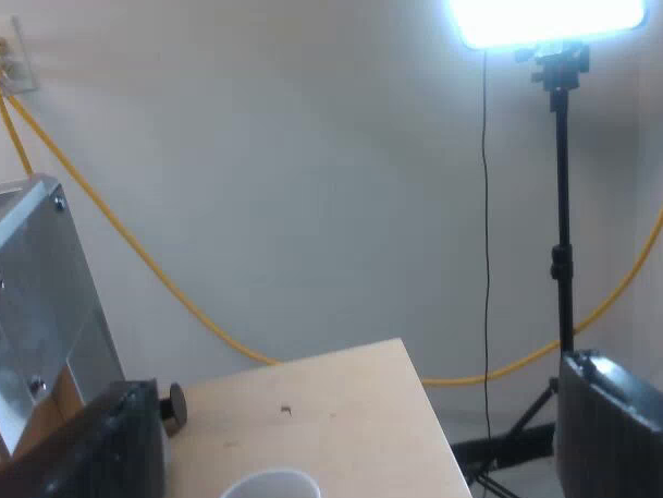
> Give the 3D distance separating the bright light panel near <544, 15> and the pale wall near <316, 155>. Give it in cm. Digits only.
49.9
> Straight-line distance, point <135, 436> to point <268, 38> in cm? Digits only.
116.1
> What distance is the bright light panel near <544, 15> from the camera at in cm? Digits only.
89.7
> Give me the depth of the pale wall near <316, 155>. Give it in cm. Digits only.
126.2
